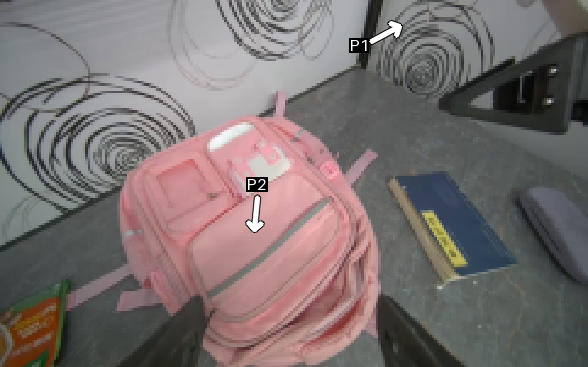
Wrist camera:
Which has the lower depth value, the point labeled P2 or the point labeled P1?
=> the point labeled P2
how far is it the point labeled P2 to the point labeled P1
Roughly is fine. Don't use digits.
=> six hundred ninety-nine millimetres
